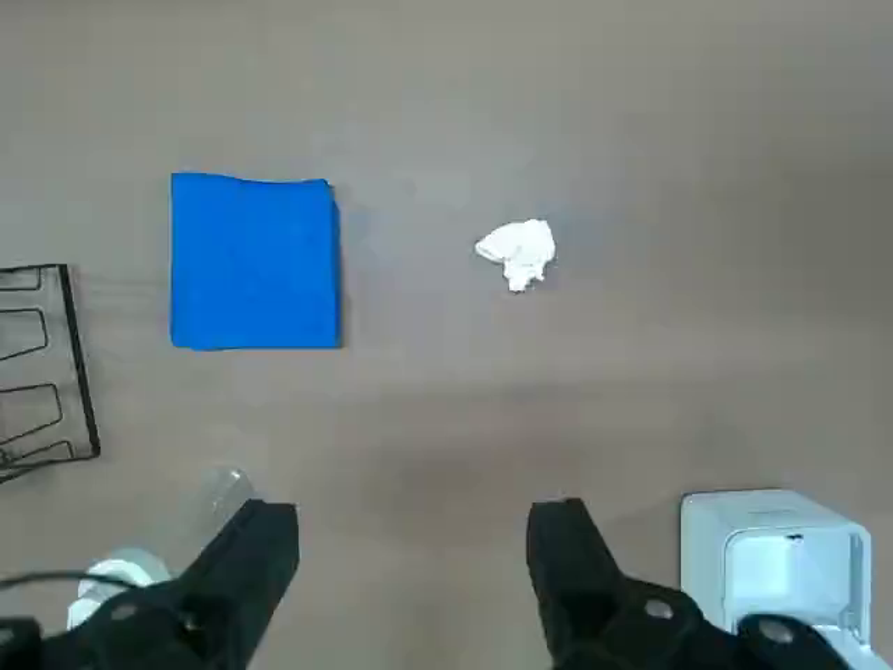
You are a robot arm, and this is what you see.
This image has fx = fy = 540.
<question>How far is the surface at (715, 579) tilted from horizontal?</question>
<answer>86 deg</answer>
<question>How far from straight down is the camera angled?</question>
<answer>5 deg</answer>
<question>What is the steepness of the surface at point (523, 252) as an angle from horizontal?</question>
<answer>2 deg</answer>
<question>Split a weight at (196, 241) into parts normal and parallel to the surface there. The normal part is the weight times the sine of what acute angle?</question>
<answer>87 deg</answer>
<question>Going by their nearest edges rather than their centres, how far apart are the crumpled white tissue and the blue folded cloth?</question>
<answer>6 in</answer>
